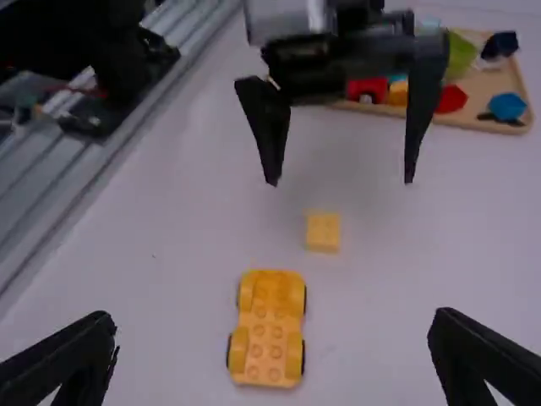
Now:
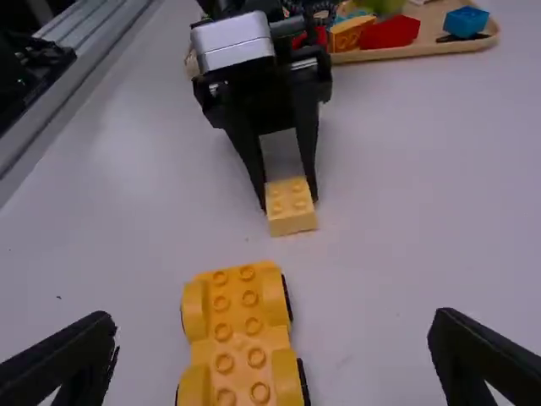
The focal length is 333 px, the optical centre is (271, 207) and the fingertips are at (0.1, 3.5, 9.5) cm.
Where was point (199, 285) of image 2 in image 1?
[253, 276]
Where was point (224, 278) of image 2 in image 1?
[267, 277]
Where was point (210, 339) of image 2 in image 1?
[251, 313]
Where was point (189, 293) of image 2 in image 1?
[246, 279]
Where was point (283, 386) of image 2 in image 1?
[291, 352]
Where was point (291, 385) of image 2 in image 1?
[295, 353]
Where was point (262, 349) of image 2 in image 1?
[282, 328]
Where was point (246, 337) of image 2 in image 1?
[274, 318]
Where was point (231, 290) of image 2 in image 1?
[270, 285]
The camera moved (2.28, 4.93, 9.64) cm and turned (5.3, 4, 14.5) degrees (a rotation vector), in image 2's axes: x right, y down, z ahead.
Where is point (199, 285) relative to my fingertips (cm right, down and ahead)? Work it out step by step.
Same point in image 1: (253, 276)
Lens distortion: small
Without the rotation = (253, 276) rotated by (-5.3, -4, -14.5) degrees = (251, 314)
Shift in x = 251 − 199 = 52 px
Pixels from centre = 251 − 271 = -20 px
Depth = (focal length × move right − pixels from centre × move ahead) / shift = (333 × 2.28 − (-20) × 9.64) / 52 = (759.24 − (-192.8)) / 52 = 952.04 / 52 = 18.3 cm
Right of the camera = (x − centre x) × depth / focal length = (199 − 271) × 18.3 / 333 = -4.0 cm
Down from the camera = (y − centre y) × depth / focal length = (285 − 207) × 18.3 / 333 = 4.3 cm
From the fingertips = (right, down, depth) − fingertips = (-4.0, 4.3, 18.3) − (0.1, 3.5, 9.5) = (-4.1, 0.8, 8.8) cm
Between the fingers? no
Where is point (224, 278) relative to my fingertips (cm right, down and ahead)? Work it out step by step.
Same point in image 1: (267, 277)
Lens distortion: small
Without the rotation = (267, 277) rotated by (-5.3, -4, -14.5) degrees = (266, 311)
Shift in x = 266 − 224 = 42 px
Pixels from centre = 266 − 271 = -5 px
Depth = (focal length × move right − pixels from centre × move ahead) / shift = (333 × 2.28 − (-5) × 9.64) / 42 = (759.24 − (-48.2)) / 42 = 807.44 / 42 = 19.2 cm
Right of the camera = (x − centre x) × depth / focal length = (224 − 271) × 19.2 / 333 = -2.7 cm
Down from the camera = (y − centre y) × depth / focal length = (278 − 207) × 19.2 / 333 = 4.1 cm
From the fingertips = (right, down, depth) − fingertips = (-2.7, 4.1, 19.2) − (0.1, 3.5, 9.5) = (-2.8, 0.6, 9.7) cm
Between the fingers? no
